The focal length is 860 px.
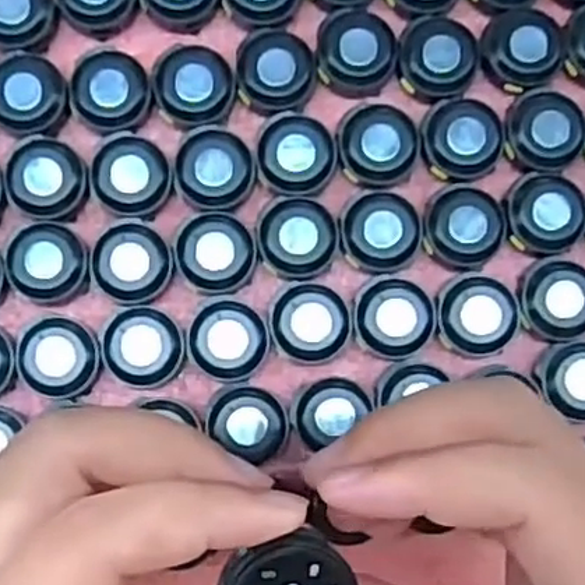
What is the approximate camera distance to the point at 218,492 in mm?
168

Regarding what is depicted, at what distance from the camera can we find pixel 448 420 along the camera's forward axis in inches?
7.42

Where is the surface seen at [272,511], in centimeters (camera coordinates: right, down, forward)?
(-0.4, 4.4, 17.1)

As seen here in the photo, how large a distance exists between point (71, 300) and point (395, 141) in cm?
13.3

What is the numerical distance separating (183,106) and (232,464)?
17.3cm

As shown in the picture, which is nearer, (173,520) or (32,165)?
(173,520)

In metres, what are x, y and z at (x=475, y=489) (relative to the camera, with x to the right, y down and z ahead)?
(0.036, 0.039, 0.168)

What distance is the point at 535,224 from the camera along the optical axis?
318mm

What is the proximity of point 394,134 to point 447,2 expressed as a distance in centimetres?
5.5

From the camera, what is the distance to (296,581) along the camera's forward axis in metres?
0.174

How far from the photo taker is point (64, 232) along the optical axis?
12.33 inches

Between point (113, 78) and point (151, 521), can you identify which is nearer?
point (151, 521)

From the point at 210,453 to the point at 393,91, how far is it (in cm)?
19.5

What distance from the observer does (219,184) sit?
317 mm

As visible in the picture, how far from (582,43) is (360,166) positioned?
0.307 feet

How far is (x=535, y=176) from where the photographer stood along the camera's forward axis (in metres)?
0.324

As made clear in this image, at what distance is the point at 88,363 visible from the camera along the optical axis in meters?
0.307

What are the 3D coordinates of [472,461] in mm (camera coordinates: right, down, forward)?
(36, 33, 169)

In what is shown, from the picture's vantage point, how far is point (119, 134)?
321 millimetres

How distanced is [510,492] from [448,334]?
0.491 ft

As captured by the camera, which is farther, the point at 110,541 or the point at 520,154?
the point at 520,154
